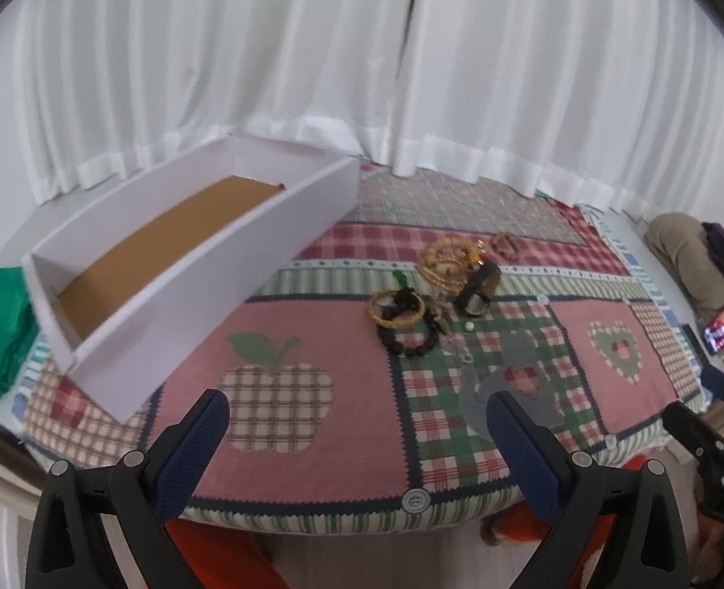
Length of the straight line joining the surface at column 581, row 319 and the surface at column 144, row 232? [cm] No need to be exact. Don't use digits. seventy-three centimetres
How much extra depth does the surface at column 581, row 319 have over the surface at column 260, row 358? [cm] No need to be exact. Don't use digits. eight centimetres
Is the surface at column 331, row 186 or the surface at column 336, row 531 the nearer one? the surface at column 336, row 531
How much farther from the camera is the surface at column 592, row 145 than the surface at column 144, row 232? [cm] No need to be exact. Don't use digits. fourteen centimetres
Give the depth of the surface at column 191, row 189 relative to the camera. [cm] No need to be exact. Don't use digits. fifty-one centimetres
